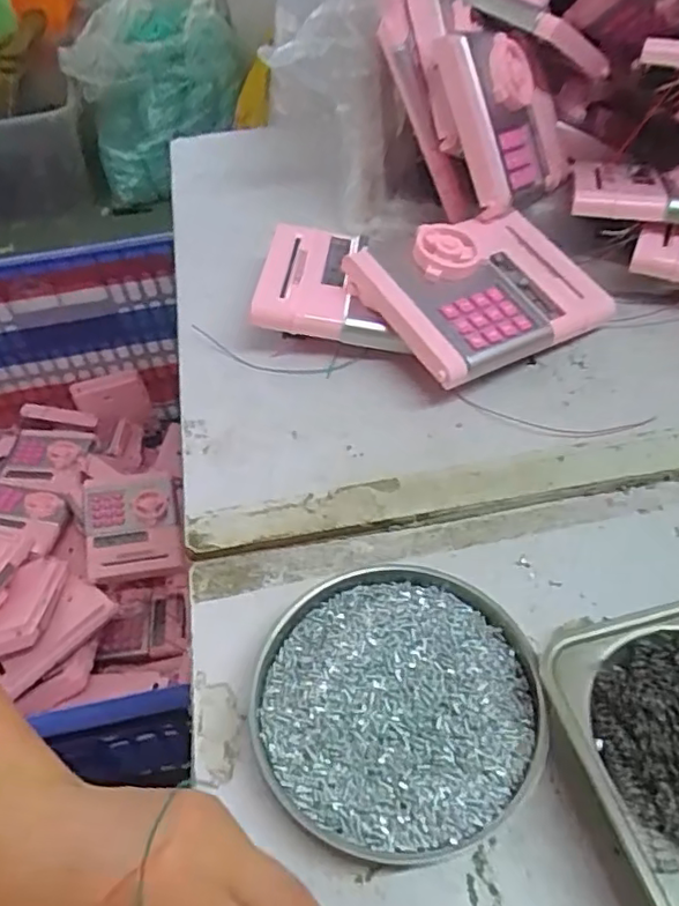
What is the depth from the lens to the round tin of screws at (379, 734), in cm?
32.3
